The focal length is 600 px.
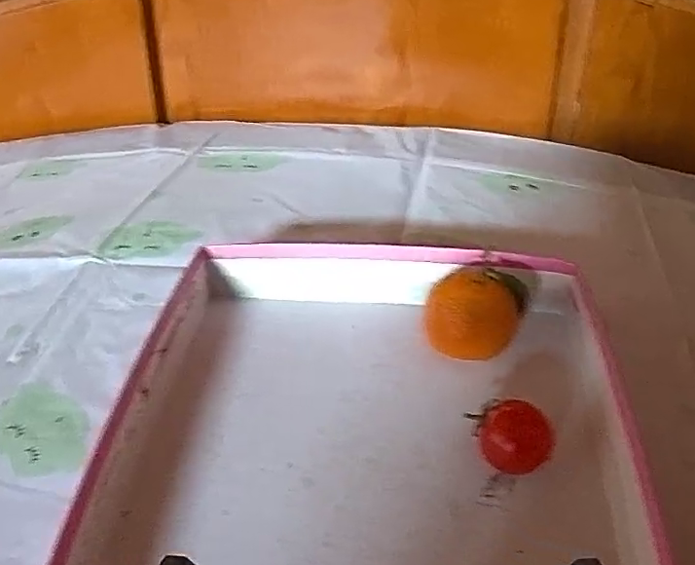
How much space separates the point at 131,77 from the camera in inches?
21.96

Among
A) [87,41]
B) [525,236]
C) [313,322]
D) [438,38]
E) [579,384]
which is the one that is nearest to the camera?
[579,384]

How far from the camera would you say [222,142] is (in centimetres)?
49.4

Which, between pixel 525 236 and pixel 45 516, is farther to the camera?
pixel 525 236

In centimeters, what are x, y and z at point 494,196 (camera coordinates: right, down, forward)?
(10.2, -6.2, 40.9)

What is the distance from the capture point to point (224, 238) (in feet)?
1.180

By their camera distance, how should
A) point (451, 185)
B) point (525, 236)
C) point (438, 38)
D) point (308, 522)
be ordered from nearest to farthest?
point (308, 522), point (525, 236), point (451, 185), point (438, 38)

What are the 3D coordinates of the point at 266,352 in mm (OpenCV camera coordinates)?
(-37, 31, 271)

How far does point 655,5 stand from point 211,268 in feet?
1.383

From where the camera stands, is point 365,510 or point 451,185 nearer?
point 365,510

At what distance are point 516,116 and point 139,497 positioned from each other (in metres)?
0.449

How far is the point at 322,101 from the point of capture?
54.3cm

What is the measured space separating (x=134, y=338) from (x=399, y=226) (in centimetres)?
17.2

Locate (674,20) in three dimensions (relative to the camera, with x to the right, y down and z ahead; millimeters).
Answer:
(270, -241, 427)

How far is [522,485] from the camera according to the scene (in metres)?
0.207

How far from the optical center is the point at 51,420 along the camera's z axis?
0.245 m

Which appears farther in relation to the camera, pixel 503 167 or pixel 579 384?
pixel 503 167

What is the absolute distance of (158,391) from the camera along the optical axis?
0.239 metres

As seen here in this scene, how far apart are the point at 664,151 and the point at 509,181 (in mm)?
190

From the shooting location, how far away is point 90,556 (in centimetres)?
17.2

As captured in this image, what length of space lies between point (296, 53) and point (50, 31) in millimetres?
270

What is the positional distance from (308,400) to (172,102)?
1.408 ft

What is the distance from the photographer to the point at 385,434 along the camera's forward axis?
229 millimetres
